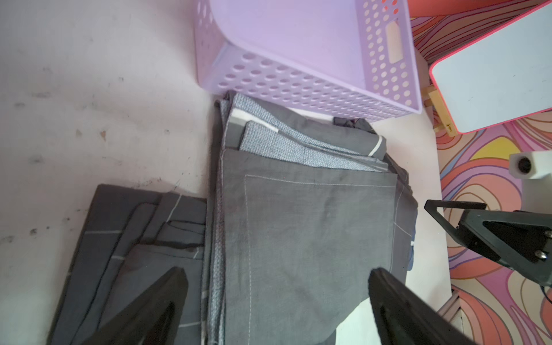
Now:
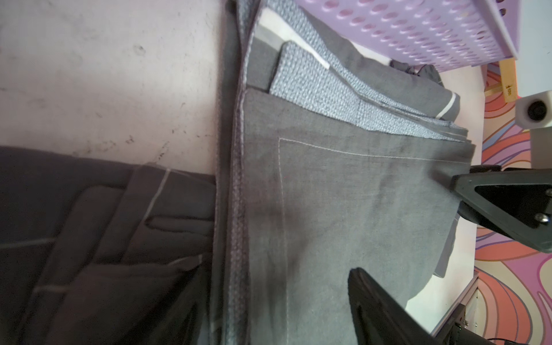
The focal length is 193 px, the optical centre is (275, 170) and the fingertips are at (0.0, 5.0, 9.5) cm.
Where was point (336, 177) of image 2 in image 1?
[288, 198]
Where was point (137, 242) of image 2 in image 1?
[162, 234]
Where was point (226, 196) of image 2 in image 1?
[213, 210]
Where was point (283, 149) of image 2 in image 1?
[248, 181]
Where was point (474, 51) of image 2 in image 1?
[386, 110]
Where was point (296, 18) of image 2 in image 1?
[254, 108]
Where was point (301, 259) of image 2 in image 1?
[261, 250]
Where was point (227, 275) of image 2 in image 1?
[213, 258]
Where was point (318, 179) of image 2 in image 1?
[274, 200]
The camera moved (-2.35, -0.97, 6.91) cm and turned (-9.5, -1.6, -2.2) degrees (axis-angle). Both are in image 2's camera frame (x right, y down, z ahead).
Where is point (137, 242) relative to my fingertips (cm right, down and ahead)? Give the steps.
In image 1: (162, 234)
Lens distortion: small
Corrected for the turn = (162, 234) rotated by (9.5, 1.6, 2.2) degrees = (172, 195)
Shift in y = 195 - 242 = -47 px
Pixels from centre = 195 - 170 = 25 px
Depth = (focal length * move down - pixels from centre * move ahead) / shift = (193 * (-0.97) - 25 * 6.91) / (-47) = (-187.21 - 172.75) / (-47) = -359.96 / (-47) = 7.7 cm
Right of the camera: about -5.5 cm
Down from the camera: about 2.7 cm
Offset = (right, down, depth) - fingertips = (-5.5, 2.7, 7.7) - (0.0, 5.0, 9.5) = (-5.5, -2.3, -1.8) cm
Is that point where the fingertips would close? no
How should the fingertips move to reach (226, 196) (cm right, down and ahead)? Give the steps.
In image 1: (213, 210)
Lens distortion: small, but non-square pixels can throw off triangulation
Depth by eye: about 9.7 cm
Right of the camera = (x - centre x) * depth / focal length = (226 - 275) * 9.7 / 193 = -2.5 cm
Down from the camera = (y - centre y) * depth / focal length = (196 - 170) * 9.7 / 193 = 1.3 cm
Offset = (right, down, depth) - fingertips = (-2.5, 1.3, 9.7) - (0.0, 5.0, 9.5) = (-2.5, -3.7, 0.2) cm
Is that point where the fingertips would close? no
